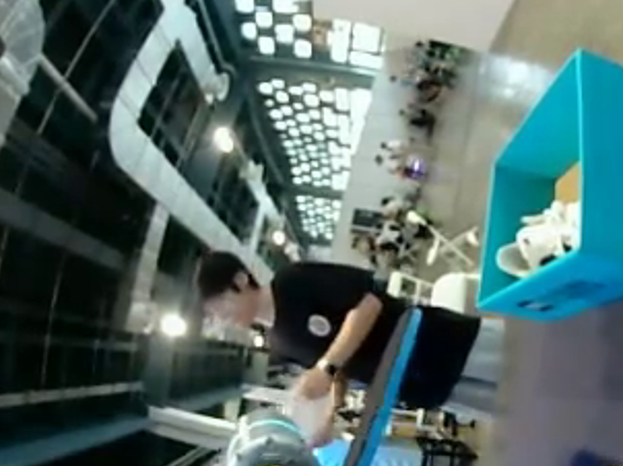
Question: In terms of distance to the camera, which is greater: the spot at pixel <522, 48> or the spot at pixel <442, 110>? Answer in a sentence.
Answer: Of the spot at pixel <522, 48> and the spot at pixel <442, 110>, the more remote from the camera is the spot at pixel <442, 110>.

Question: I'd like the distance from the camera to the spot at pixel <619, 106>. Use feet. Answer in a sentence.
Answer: The depth at the spot at pixel <619, 106> is 1.4 feet.

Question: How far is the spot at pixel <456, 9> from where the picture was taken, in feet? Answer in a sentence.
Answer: Seen from the camera, the spot at pixel <456, 9> lies at a depth of 17.0 feet.

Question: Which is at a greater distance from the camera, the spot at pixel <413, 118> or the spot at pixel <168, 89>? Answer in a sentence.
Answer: Comparing how far the spot at pixel <413, 118> and the spot at pixel <168, 89> are from the camera, the farther is the spot at pixel <413, 118>.

